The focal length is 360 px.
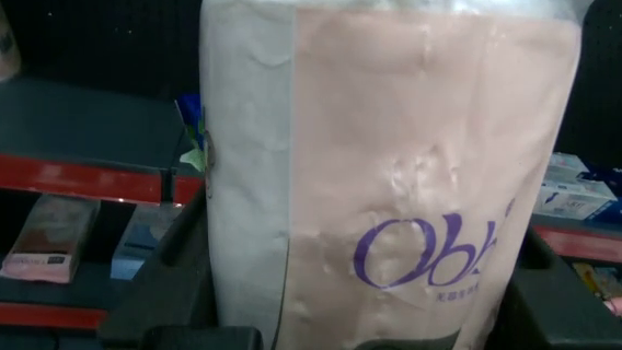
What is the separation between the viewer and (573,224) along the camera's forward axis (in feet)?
1.777

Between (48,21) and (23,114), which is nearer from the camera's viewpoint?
(23,114)

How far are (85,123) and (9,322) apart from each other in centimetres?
49.5

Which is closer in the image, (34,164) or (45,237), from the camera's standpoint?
(34,164)

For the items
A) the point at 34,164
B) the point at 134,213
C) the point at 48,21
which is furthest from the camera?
the point at 134,213

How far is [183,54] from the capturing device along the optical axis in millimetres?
601

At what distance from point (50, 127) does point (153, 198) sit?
0.155m

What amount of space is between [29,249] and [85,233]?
0.098m

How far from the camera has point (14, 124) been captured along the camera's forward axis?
0.425m

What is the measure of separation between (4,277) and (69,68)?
1.489ft

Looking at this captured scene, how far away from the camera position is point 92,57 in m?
0.552

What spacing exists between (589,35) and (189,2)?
0.707 m

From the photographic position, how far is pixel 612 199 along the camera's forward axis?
532 mm

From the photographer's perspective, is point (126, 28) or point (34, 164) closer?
point (34, 164)

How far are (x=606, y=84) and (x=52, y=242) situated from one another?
3.847ft

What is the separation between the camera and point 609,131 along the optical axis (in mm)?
818

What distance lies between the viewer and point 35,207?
75.4 cm

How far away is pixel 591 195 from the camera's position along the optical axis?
519mm

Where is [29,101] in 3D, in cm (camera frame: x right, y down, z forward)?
(-36.3, -9.5, 45.8)

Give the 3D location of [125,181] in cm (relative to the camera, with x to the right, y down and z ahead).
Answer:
(-21.7, 0.8, 41.7)

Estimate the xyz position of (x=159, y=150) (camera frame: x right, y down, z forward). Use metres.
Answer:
(-0.188, -0.030, 0.443)

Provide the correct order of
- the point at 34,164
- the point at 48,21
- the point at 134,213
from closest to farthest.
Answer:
the point at 34,164 < the point at 48,21 < the point at 134,213

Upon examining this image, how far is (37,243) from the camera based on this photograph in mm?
709
